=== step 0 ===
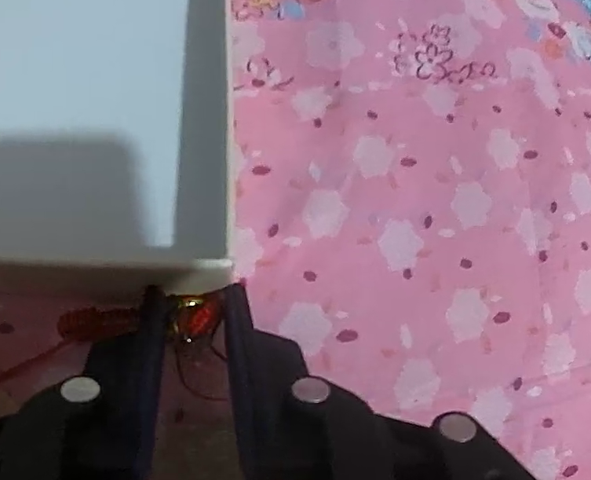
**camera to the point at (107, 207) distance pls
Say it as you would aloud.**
one hundred forty-five millimetres

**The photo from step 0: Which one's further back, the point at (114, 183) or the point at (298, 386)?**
the point at (114, 183)

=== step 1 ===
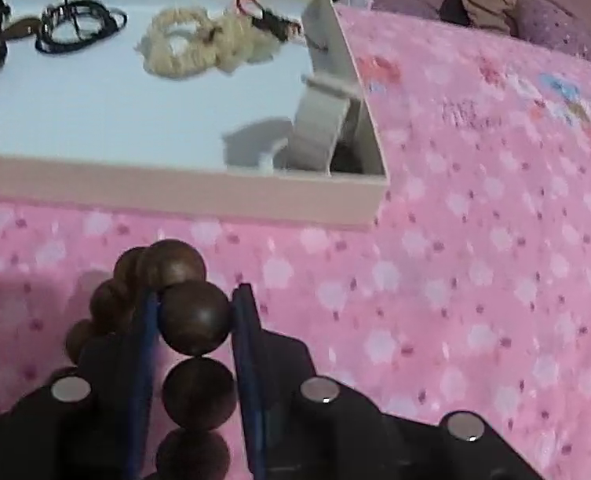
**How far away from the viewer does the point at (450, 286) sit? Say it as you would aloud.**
two hundred twenty-six millimetres

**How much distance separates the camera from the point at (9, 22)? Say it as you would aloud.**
three hundred eighteen millimetres

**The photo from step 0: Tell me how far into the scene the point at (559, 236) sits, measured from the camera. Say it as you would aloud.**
one hundred fifty-nine millimetres

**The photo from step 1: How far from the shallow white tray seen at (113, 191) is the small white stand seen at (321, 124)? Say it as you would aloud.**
ninety-nine millimetres

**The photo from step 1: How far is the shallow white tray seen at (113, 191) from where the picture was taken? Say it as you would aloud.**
two hundred eleven millimetres

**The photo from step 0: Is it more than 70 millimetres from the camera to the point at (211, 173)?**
yep

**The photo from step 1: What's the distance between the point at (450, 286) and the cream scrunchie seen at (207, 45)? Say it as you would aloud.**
two hundred ten millimetres

